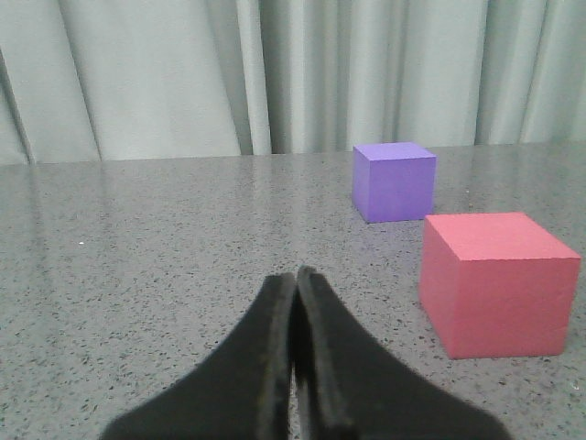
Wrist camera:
red-pink cube pixel:
(x=494, y=281)
nearer to lens (the spot at pixel (x=444, y=313) / the purple cube):
The spot at pixel (x=444, y=313)
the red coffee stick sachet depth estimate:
Red coffee stick sachet not visible
